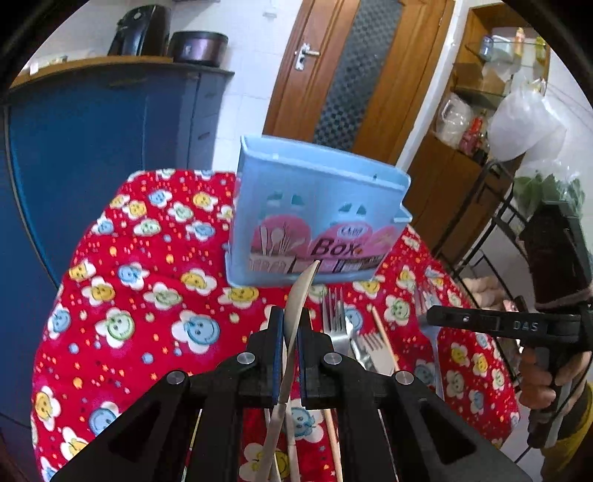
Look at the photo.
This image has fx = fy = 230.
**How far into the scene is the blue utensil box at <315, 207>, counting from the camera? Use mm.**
181 millimeters

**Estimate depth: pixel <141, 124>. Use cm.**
50.9 centimeters

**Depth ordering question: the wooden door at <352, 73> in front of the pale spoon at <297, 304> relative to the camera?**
nope

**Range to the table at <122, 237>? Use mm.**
226 millimeters

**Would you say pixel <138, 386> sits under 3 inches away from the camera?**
nope

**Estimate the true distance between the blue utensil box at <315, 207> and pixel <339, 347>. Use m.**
0.128 meters

